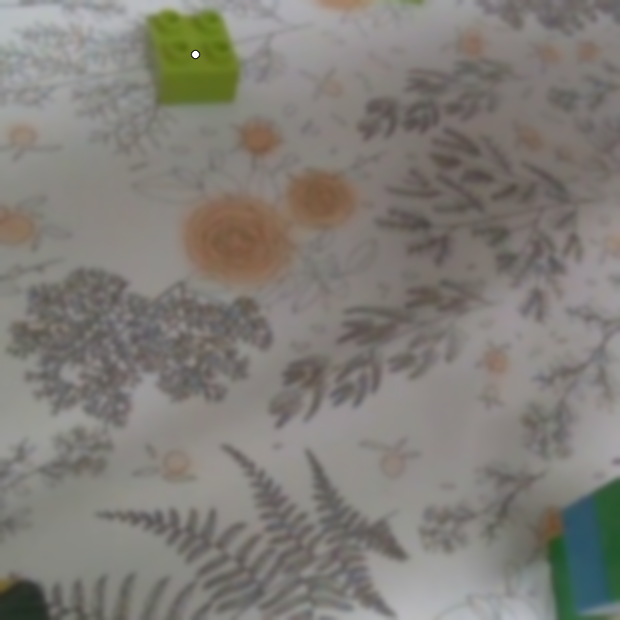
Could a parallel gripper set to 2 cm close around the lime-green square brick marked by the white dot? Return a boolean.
false

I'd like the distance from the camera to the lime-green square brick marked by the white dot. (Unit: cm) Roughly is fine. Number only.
30

